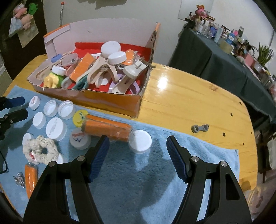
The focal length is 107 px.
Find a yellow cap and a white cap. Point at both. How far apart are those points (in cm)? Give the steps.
Yellow cap: pixel (79, 117), depth ≈ 14.1 cm
White cap: pixel (140, 141), depth ≈ 13.2 cm
Gap in the image plane ≈ 9.4 cm
Depth gap = 14.1 − 13.2 = 0.9 cm
Distance = √(gap in the image plane² + depth gap²) = √(9.4² + 0.9²) = 9.4 cm
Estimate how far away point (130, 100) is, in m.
0.131
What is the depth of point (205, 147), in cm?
14.2
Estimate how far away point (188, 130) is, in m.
0.166
